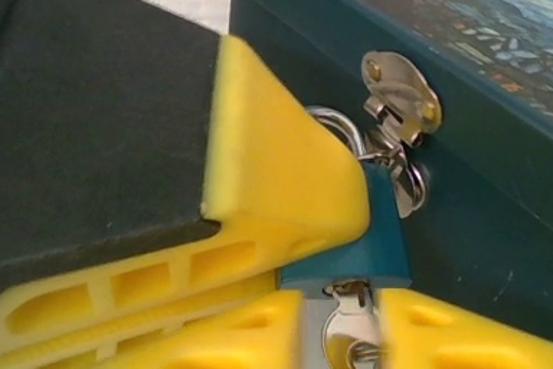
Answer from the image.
Plotting raw top-origin pixel (x, y) centers on a standard y-up chart, which point sits nearer the chart's top, the padlock at <373, 241> or the key at <352, 340>? Answer: the key
In which direction, right or left, would the padlock at <373, 241> travel across the frame if it were taken away from the middle? Answer: right
